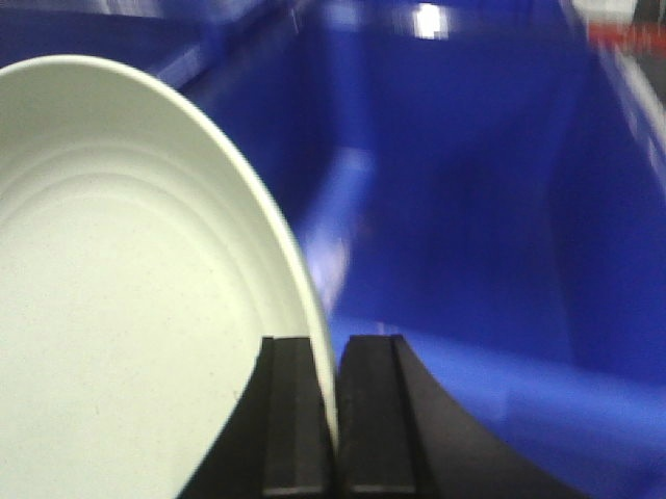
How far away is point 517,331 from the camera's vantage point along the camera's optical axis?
1.475ft

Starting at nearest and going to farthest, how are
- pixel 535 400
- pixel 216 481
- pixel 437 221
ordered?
pixel 216 481
pixel 535 400
pixel 437 221

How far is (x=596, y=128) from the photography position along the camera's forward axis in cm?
50.5

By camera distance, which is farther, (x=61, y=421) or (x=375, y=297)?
(x=375, y=297)

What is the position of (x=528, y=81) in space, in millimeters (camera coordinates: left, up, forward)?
(-211, 162, 560)

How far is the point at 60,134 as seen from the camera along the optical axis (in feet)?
0.552

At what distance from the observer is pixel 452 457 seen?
74mm

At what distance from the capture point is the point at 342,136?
0.653 metres

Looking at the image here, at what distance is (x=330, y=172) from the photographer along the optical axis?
64.9 centimetres

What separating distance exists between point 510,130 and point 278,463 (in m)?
0.576

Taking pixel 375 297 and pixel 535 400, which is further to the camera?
pixel 375 297

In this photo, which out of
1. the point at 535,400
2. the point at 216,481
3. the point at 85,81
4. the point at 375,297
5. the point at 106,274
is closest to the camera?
the point at 216,481

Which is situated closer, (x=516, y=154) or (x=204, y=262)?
(x=204, y=262)

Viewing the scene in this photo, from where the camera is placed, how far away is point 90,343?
172 mm

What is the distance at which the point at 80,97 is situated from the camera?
0.508 feet

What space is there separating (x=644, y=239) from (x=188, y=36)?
17.87 inches

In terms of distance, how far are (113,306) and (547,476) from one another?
140 mm

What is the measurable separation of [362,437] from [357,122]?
0.579 meters

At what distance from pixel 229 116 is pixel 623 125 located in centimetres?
32.6

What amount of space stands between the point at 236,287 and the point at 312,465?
0.260ft

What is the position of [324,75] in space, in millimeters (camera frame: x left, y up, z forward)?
(9, 186, 614)

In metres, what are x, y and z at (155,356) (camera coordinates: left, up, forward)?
(0.054, -0.039, 0.161)

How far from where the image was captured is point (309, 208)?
0.589 m
